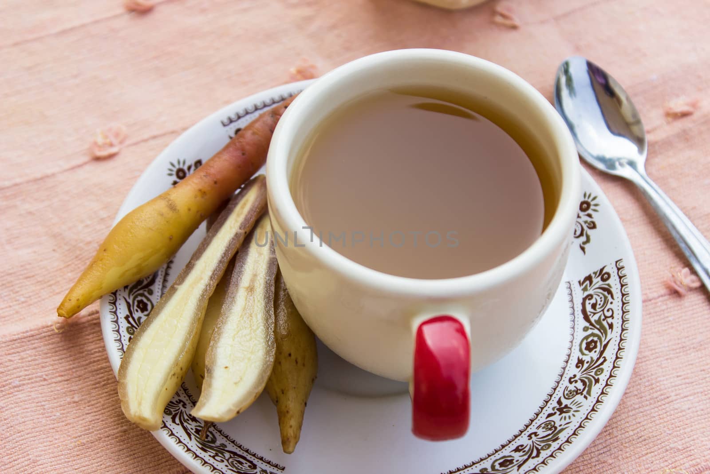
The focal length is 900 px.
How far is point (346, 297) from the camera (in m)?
0.220
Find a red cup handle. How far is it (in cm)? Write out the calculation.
Position in the image: (440, 380)
Opposite edges: (437, 440), (443, 316)
Size in pixels = √((443 - 437)² + (440 - 316)²) = 124 px
True size ≈ 2.8 cm
Distance = focal length × true size / size in pixels = 900 × 2.8 / 124 = 20.3 cm
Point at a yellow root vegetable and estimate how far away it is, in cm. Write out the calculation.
Position in the image: (183, 314)
Opposite edges: (127, 416), (261, 175)
Size in pixels = √((261 - 127)² + (416 - 175)²) = 276 px
True size ≈ 7.8 cm
Distance = focal length × true size / size in pixels = 900 × 7.8 / 276 = 25.4 cm
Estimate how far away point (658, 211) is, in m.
0.326
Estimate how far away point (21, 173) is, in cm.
35.3
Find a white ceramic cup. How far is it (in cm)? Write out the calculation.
Position in the image: (408, 302)
Opposite edges: (414, 49), (431, 438)
Size in pixels = √((431 - 414)² + (438 - 49)²) = 389 px
True size ≈ 9.8 cm
Distance = focal length × true size / size in pixels = 900 × 9.8 / 389 = 22.7 cm
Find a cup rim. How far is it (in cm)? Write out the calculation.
Position in the image: (409, 283)
Opposite edges: (266, 163), (575, 206)
Size in pixels = √((575 - 266)² + (206 - 163)²) = 312 px
True size ≈ 7.8 cm
Distance = focal length × true size / size in pixels = 900 × 7.8 / 312 = 22.5 cm
